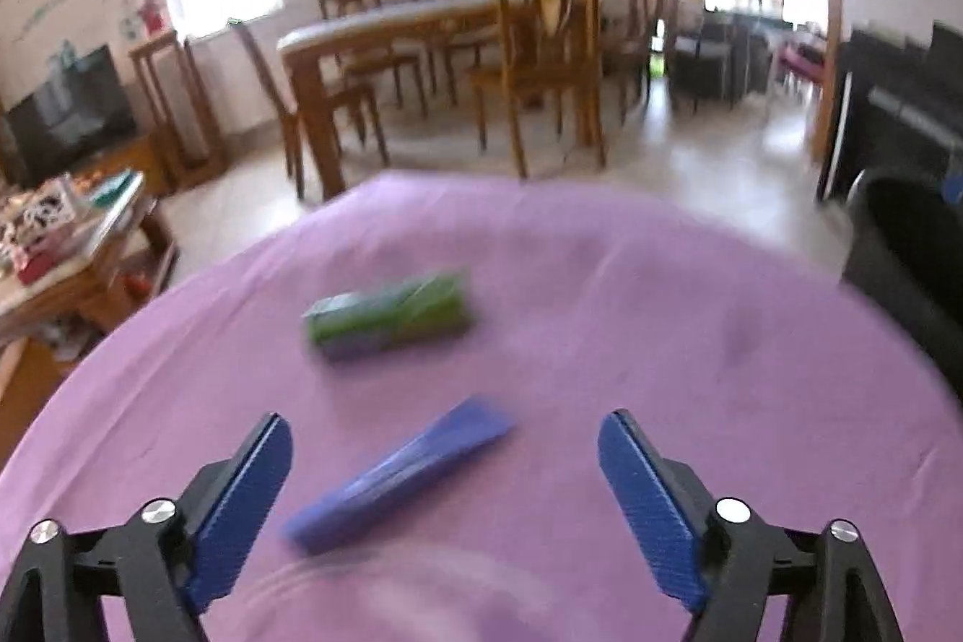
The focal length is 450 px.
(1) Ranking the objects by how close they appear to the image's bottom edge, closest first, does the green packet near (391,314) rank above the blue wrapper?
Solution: No
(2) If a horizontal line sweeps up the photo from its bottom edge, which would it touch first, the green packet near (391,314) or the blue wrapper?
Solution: The blue wrapper
